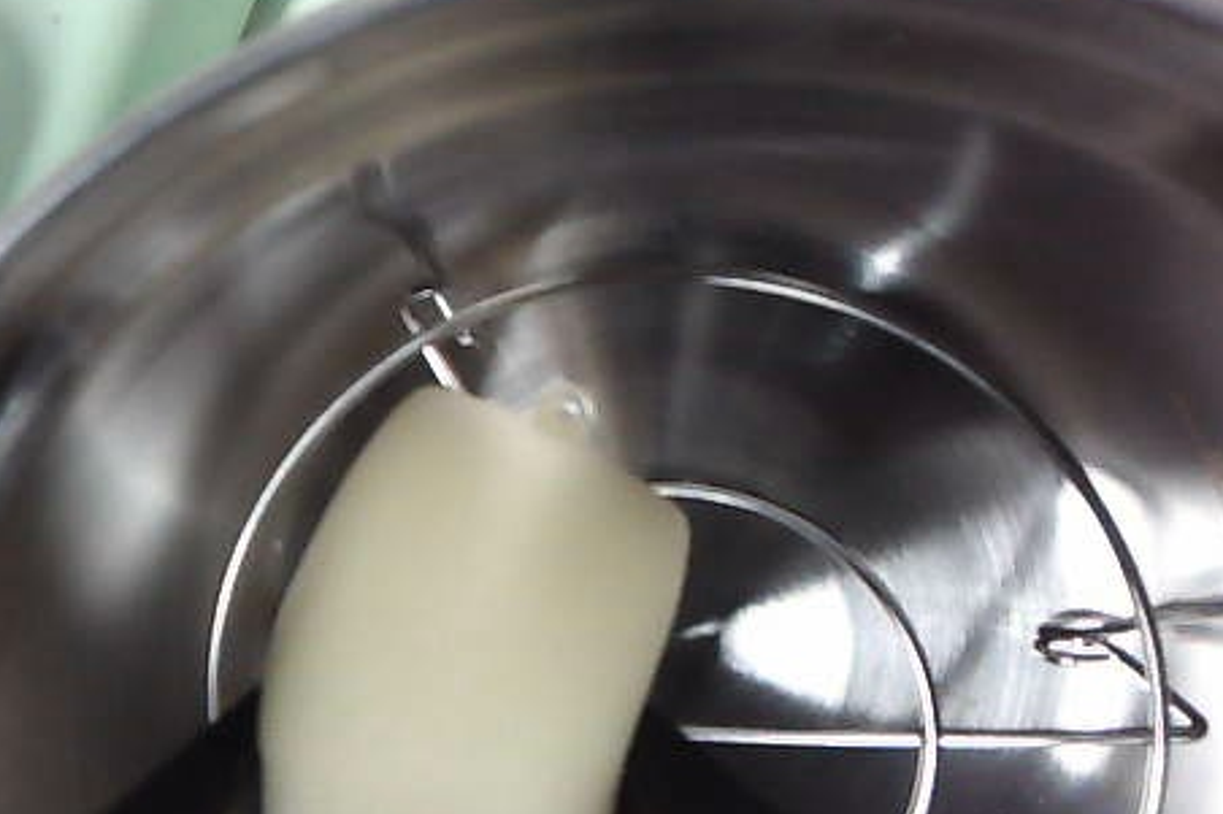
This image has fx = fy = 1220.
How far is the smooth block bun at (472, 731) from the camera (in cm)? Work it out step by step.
True span ≈ 3.0 cm
Edges: (267, 672), (620, 774)
Span in pixels = √((620 − 267)² + (774 − 672)²) = 367 px
Distance from the camera = focal length × true span / span in pixels = 1220 × 3.0 / 367 = 10.0 cm
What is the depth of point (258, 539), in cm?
15.6
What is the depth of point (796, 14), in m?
0.100
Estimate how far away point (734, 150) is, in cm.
12.1
